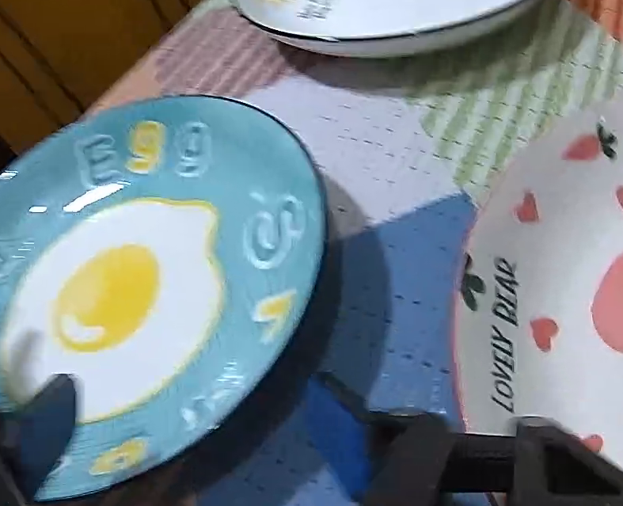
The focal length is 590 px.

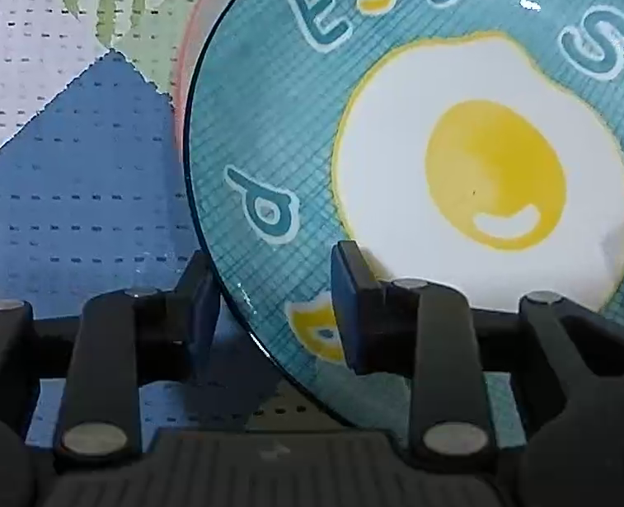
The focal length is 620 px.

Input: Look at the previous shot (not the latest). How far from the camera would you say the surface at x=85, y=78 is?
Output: 54.5 centimetres
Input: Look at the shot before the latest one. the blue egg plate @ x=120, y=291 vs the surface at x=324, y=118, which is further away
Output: the surface at x=324, y=118
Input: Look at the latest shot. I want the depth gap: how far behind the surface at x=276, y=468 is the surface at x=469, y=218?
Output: 13.8 centimetres
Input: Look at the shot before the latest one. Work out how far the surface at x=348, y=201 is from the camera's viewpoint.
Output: 25.3 centimetres
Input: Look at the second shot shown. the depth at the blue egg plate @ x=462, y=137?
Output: 20.9 centimetres
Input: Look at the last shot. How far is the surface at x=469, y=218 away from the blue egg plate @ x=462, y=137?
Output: 2.9 centimetres
